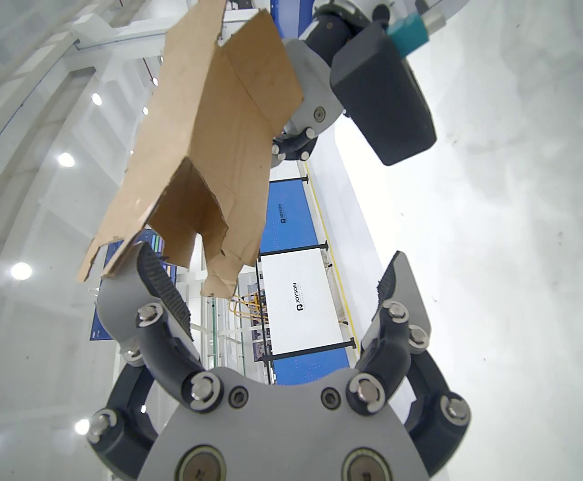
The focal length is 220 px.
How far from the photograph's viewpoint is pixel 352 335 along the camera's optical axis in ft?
9.035

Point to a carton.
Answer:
[214,150]

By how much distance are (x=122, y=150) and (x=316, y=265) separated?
6863 mm

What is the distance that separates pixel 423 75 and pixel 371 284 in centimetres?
193.9

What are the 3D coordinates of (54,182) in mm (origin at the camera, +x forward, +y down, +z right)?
(4440, -1396, -5035)

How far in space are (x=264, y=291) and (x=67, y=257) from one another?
447.1 centimetres

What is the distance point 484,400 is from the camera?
0.296 metres

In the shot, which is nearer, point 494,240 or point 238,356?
point 494,240

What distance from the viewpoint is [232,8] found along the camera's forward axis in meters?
6.576

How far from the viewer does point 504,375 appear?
0.263 metres

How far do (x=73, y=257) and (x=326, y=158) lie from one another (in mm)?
5496

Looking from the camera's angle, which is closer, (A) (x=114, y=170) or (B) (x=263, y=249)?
(B) (x=263, y=249)

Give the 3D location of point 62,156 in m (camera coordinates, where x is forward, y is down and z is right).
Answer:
(4.691, -2.078, -5.145)

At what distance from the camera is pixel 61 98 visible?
5247 millimetres

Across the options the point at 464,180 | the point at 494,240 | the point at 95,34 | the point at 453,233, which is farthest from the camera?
the point at 95,34

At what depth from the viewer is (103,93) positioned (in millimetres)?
6034

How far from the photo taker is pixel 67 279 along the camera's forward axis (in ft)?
13.880

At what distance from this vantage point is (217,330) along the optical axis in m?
5.934
